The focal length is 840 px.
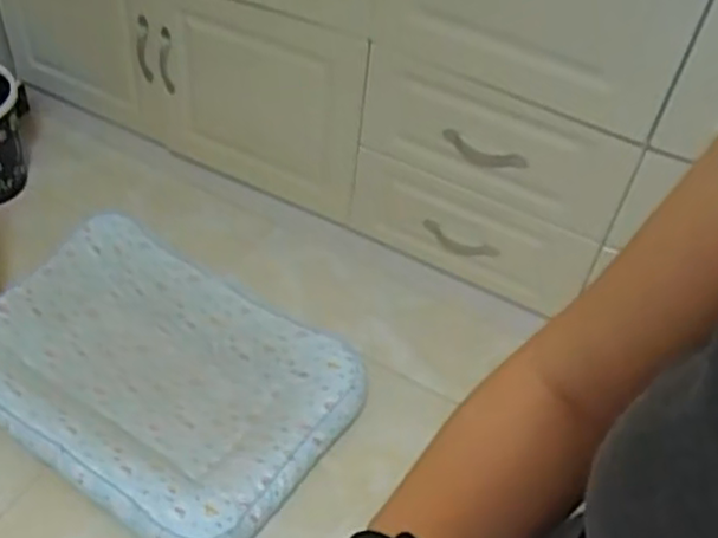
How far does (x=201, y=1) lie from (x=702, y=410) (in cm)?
146.9

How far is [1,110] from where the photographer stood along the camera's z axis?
176.3 centimetres

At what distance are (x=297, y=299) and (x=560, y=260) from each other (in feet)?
1.84

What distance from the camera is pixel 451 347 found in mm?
1688

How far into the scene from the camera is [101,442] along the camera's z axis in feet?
4.75

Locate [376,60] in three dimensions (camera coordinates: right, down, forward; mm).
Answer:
(21, -340, 1453)

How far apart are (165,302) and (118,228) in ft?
0.68

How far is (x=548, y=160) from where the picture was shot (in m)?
1.42

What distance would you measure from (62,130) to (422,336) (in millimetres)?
998

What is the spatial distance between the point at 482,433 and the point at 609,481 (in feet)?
0.30

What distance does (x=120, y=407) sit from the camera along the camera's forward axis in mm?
1526

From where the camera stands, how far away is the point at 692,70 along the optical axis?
4.134 feet

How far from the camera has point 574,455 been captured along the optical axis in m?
0.38

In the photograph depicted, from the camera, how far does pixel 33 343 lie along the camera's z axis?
1.60m

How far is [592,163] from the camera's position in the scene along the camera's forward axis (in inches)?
55.25

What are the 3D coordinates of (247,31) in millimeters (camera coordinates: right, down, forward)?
(-212, -430, 1573)

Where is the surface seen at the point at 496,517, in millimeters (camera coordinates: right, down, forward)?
(61, 115, 386)
